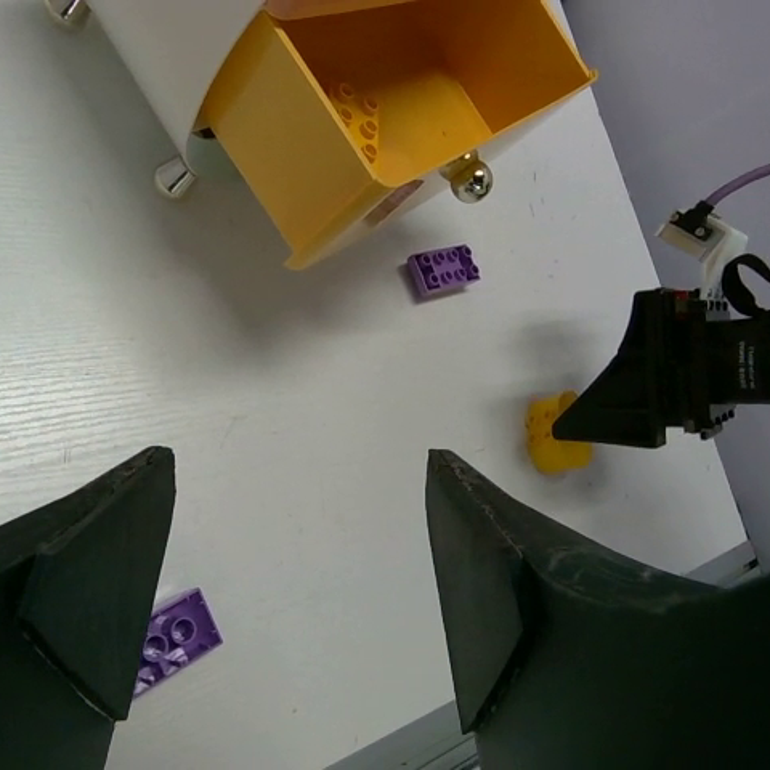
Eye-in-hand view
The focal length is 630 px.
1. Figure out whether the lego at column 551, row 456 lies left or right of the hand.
right
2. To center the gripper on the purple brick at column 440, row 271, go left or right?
right
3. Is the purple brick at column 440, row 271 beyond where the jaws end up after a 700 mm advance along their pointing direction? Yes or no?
no
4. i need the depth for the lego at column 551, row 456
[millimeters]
501 mm
